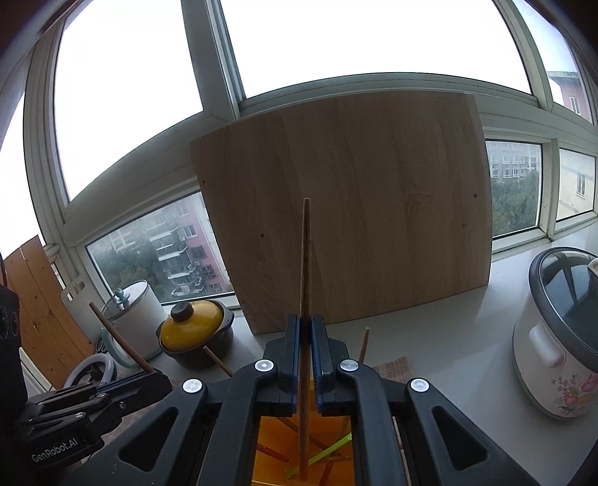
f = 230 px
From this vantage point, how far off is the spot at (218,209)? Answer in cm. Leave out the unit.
38.4

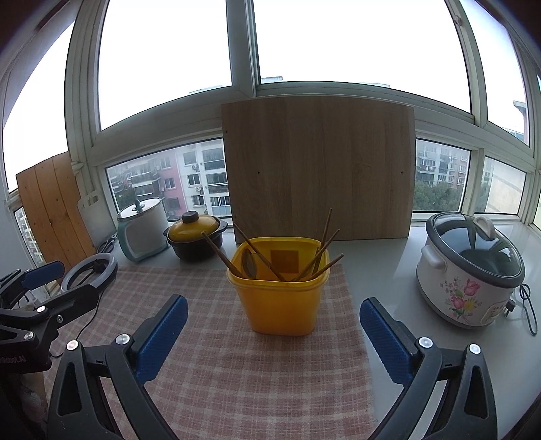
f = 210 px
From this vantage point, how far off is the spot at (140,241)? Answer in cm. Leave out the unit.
55.0

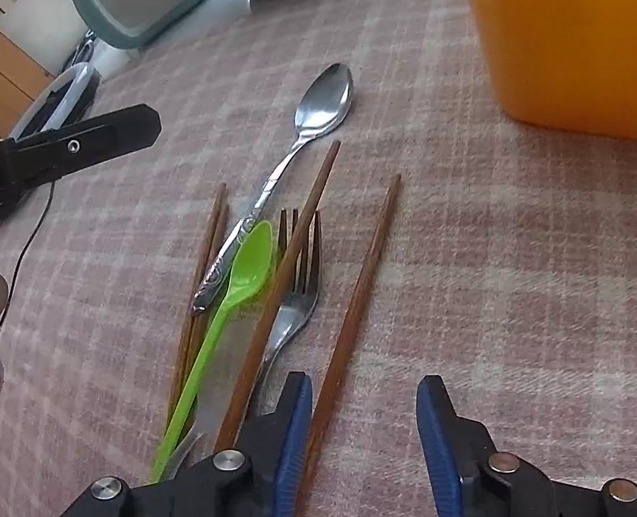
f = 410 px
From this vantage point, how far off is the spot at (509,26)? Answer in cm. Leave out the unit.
12.6

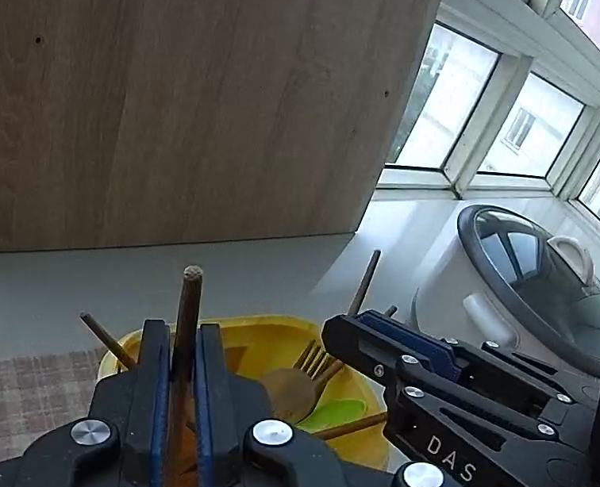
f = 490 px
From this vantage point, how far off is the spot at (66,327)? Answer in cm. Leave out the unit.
37.5

